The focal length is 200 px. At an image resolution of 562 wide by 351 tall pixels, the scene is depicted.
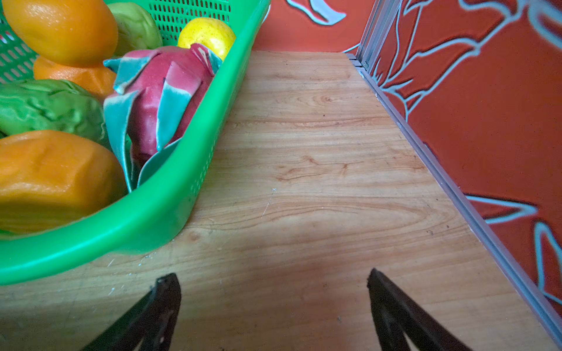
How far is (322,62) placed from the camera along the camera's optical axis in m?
0.375

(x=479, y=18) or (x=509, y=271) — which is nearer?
(x=509, y=271)

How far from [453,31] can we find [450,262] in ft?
0.979

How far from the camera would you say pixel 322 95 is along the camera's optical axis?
309 mm

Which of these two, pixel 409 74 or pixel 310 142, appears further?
pixel 409 74

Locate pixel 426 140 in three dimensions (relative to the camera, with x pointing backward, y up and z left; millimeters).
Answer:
(-327, 45, -252)

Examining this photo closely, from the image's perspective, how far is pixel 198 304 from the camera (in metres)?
0.138

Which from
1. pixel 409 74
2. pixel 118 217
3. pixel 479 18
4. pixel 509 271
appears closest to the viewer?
pixel 118 217

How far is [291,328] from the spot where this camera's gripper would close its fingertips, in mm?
67

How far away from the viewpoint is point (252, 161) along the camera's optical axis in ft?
0.716

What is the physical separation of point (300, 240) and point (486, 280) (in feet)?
0.516

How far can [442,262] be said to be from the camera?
0.171m

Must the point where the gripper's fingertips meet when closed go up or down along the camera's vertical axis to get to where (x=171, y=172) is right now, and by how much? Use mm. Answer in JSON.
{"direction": "up", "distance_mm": 50}

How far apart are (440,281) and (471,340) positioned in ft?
0.116

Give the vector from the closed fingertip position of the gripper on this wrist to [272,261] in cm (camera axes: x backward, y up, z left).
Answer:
(-6.5, -1.9, 0.1)

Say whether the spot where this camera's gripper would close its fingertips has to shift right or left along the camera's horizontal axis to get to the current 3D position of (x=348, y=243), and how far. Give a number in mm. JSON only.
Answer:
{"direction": "right", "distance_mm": 66}

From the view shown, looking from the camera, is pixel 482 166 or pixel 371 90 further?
pixel 371 90

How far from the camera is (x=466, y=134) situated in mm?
270

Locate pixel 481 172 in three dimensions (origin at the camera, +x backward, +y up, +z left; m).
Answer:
(-0.255, -0.004, -0.269)

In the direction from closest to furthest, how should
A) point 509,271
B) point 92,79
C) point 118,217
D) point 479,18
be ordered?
point 118,217, point 509,271, point 92,79, point 479,18

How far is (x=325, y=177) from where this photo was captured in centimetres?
21.4

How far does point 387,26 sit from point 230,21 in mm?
312

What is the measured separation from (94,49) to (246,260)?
232 mm

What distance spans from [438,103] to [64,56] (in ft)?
1.506

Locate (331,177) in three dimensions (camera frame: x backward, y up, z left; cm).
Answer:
(-21.5, -0.8, -6.2)

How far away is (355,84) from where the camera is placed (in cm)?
33.6

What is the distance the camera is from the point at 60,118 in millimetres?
156
